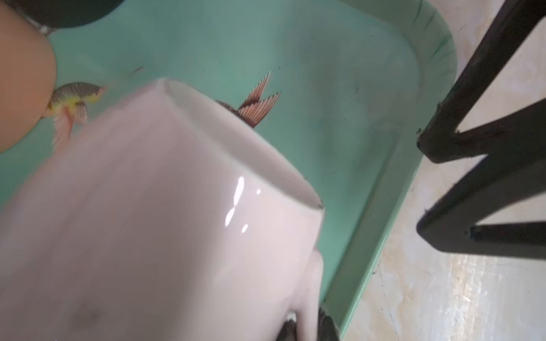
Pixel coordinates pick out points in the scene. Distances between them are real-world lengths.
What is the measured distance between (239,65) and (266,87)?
2.2 centimetres

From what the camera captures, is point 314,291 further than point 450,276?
No

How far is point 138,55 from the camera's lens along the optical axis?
18.7 centimetres

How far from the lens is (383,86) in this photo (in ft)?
0.534

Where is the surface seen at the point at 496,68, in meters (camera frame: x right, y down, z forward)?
(0.085, -0.036, 0.097)

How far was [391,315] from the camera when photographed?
13.6cm

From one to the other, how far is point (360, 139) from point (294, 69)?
0.191 feet

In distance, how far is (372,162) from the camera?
6.03 inches

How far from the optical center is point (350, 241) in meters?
0.145

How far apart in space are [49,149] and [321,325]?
0.601ft

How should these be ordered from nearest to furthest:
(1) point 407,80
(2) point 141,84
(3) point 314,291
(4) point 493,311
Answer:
(3) point 314,291 → (4) point 493,311 → (1) point 407,80 → (2) point 141,84

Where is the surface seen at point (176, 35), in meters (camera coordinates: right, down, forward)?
(-0.060, -0.081, 0.187)

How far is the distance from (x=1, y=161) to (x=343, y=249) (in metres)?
0.206

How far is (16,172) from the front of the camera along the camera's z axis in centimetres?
17.7

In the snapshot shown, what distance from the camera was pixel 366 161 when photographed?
0.154 m

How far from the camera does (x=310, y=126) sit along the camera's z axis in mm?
162

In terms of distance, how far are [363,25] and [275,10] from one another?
2.26 inches

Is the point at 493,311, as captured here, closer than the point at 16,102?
Yes

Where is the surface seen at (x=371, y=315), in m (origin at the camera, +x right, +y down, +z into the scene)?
(0.052, 0.072, 0.137)

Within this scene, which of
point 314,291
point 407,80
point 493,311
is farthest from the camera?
point 407,80

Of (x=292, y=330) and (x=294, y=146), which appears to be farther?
(x=294, y=146)

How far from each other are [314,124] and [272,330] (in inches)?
4.48

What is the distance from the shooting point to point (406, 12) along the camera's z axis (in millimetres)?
171
